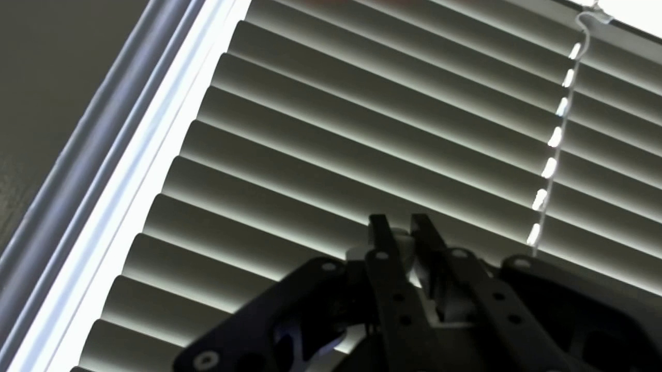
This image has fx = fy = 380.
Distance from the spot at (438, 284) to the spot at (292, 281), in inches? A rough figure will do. I'd say 2 inches.
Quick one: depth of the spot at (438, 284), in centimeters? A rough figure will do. Roughly 13 centimeters from the viewpoint.
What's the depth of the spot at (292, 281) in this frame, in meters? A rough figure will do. About 0.11 meters.
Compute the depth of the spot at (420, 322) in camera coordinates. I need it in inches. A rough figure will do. Approximately 3 inches.
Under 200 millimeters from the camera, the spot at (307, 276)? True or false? true
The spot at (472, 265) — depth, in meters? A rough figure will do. That's 0.12 meters.
